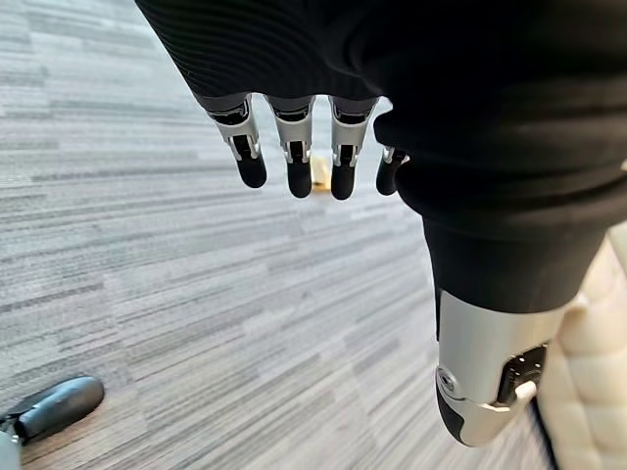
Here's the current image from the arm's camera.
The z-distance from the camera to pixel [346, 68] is 6.3 cm.
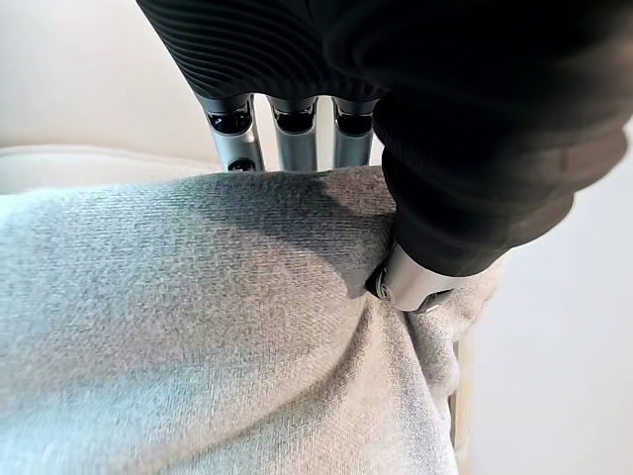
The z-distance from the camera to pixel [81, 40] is 29.1 cm.
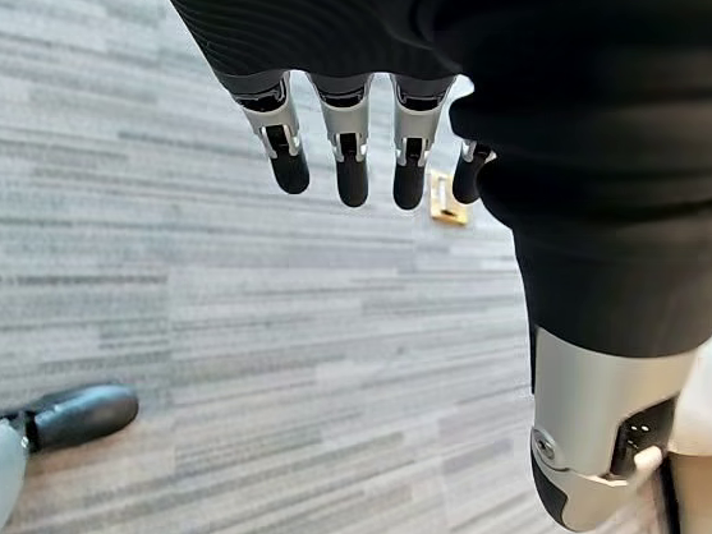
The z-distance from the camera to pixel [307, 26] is 7.5 cm.
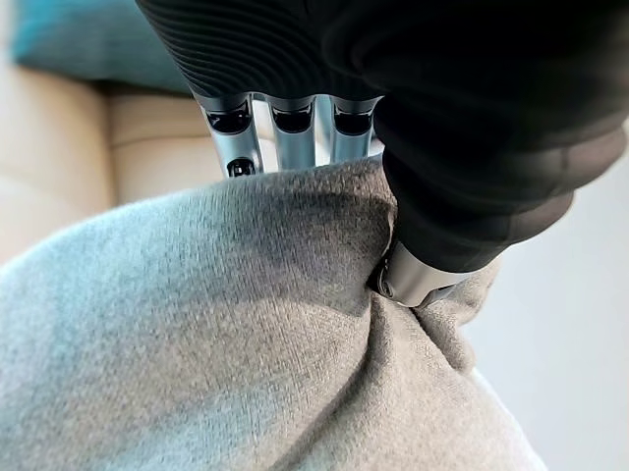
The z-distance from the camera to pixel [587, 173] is 4.8 cm.
